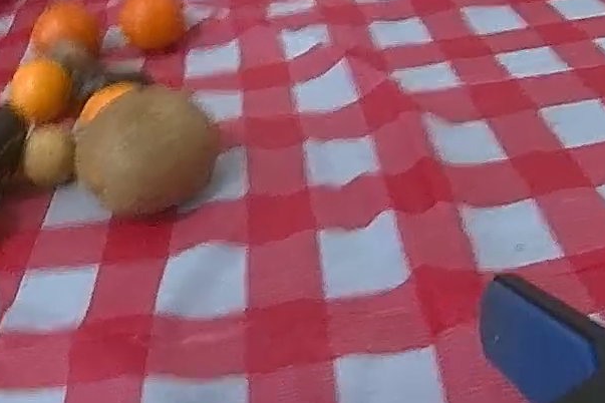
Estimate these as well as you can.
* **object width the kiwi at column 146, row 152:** 0.053 m
